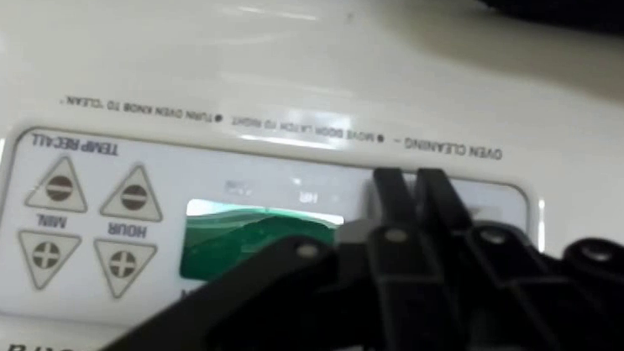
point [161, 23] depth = 173mm.
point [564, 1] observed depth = 166mm.
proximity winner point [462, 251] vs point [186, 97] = Point [462, 251].
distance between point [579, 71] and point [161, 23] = 124mm.
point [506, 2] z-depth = 175mm.
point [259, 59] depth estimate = 175mm.
